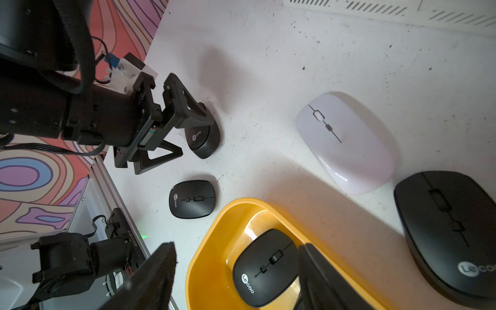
How far left or right of the fingertips is the white mouse in inches? Answer in JSON. Positive means right.
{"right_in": 4.7}

How far forward must the end effector still travel before its fingertips come level with the white mouse in inches? Answer in JSON.
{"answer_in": 4.4}

